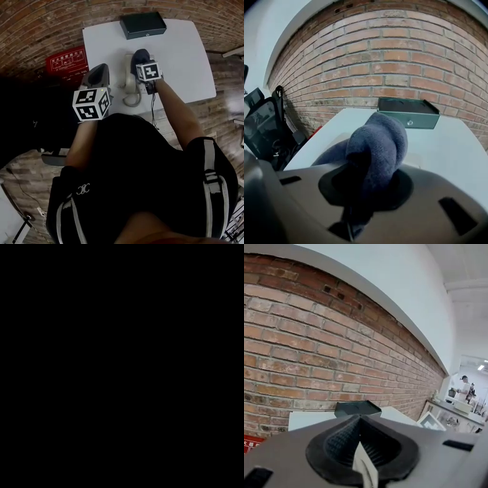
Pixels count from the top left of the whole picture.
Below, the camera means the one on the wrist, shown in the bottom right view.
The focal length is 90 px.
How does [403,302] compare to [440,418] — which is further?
[440,418]

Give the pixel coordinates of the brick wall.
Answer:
(284, 333)

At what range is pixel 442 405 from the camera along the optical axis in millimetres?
1495

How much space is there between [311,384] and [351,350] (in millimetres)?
277

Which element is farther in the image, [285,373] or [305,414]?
[305,414]

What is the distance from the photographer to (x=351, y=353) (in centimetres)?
51.2

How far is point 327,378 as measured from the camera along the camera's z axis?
1.495 feet

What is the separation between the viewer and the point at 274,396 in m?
0.311

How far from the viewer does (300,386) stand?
38.2 centimetres

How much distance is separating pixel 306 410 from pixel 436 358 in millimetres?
1588

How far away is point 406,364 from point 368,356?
1.536 feet

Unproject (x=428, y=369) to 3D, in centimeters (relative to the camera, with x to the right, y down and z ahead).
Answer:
(91.6, 4.6, 126.3)

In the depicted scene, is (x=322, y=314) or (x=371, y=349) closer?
(x=322, y=314)

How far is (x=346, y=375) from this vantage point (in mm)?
516

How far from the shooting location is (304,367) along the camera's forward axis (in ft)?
1.255

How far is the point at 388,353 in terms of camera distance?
27.12 inches

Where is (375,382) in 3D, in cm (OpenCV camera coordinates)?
(6.9, 12.2, 66.3)

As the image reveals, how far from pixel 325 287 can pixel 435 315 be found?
1.052 m
